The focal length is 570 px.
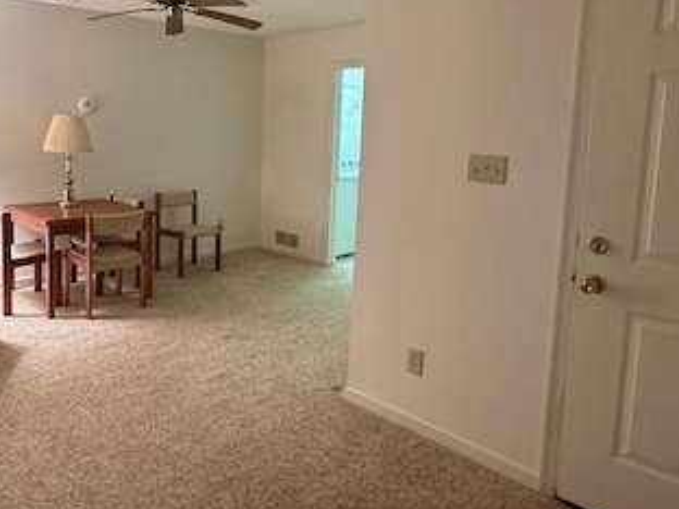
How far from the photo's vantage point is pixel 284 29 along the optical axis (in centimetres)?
540

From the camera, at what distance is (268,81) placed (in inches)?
233

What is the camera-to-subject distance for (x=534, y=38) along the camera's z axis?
7.23ft

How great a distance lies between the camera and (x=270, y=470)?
2375 millimetres

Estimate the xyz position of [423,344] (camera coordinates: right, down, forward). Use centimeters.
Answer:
(33, 38, 272)

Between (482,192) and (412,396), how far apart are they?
0.99 metres

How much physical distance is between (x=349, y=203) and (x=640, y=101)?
4.03 m

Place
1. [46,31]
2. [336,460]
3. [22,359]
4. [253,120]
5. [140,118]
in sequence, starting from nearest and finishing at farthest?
1. [336,460]
2. [22,359]
3. [46,31]
4. [140,118]
5. [253,120]

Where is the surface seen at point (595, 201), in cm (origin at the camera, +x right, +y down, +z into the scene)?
(85, -21, 220)

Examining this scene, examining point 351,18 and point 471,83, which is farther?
point 351,18

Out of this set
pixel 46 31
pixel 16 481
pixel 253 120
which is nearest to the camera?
pixel 16 481

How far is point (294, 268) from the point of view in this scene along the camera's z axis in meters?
5.54

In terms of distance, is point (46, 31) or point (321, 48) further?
point (321, 48)

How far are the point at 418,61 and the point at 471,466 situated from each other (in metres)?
1.70

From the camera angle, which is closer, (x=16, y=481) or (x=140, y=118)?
(x=16, y=481)

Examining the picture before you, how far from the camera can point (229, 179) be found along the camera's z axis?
5881mm

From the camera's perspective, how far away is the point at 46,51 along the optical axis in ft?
13.6

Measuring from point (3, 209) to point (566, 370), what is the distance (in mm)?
3687

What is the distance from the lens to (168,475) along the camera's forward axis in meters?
2.25

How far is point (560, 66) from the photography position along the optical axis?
7.12 feet

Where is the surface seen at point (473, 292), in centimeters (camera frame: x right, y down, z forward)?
(51, 14, 253)

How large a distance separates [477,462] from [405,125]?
4.73ft

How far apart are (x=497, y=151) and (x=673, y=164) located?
56 cm
